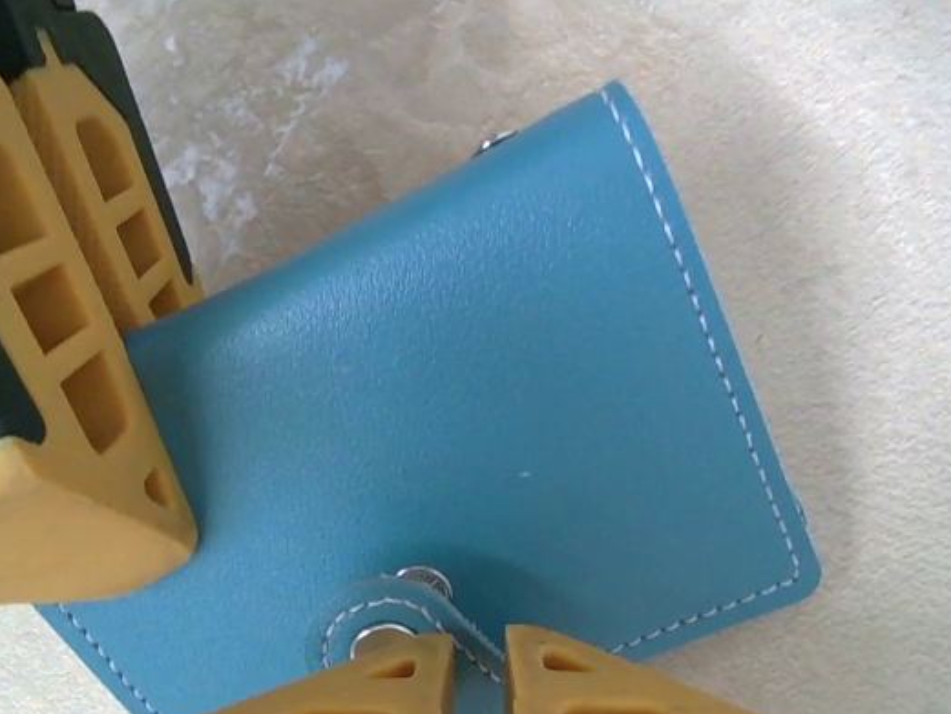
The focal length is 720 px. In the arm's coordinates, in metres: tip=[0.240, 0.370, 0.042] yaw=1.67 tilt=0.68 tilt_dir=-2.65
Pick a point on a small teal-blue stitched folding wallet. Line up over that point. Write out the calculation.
Small teal-blue stitched folding wallet: at (490, 388)
Spot straight below the gripper: (487, 658)
Offset right in the picture ≈ 0.003 m
Offset up in the picture ≈ 0.035 m
Picture right, in the arm's axes = (cos(yaw), sin(yaw)) = (cos(1.67), sin(1.67)) = (-0.099, 0.995)
Picture up, in the arm's axes = (-sin(yaw), cos(yaw)) = (-0.995, -0.099)
Move = offset right × picture right + offset up × picture up = 0.003 × (-0.099, 0.995) + 0.035 × (-0.995, -0.099) = (-0.035, 0.000) m
Goal = tip + move = (0.240, 0.370) + (-0.035, 0.000) = (0.205, 0.370) m
Length of the move = √((-0.035)² + 0.000²) = 0.035 m
Already lined up (within 0.02 m)? 0.035 ≥ 0.02, so no
